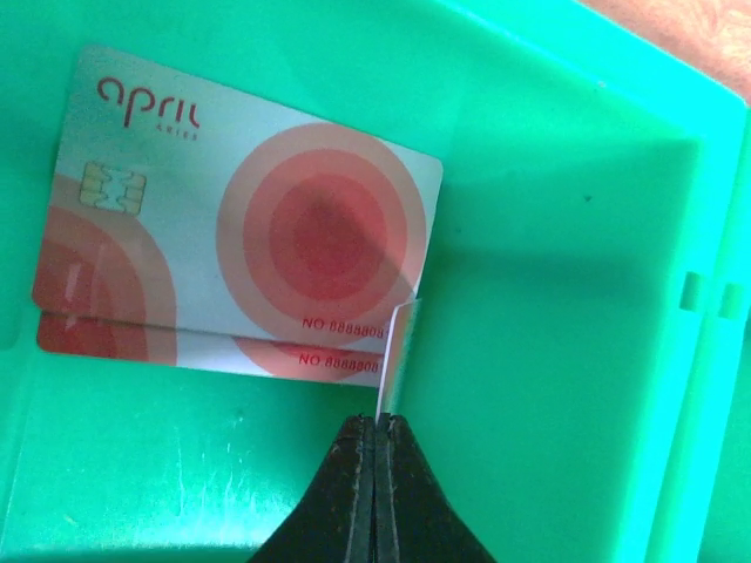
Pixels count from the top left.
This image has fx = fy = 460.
- Is the green tray at 572,366 neither left of the centre nor in the exact middle of the photo?
- yes
- When the green tray at 572,366 is dragged toward the photo's centre, which side of it leads, right or left?
- left
- In an upside-down mirrored copy of this picture, flipped only top to bottom, which half holds the card at 215,210: left or right?
- left
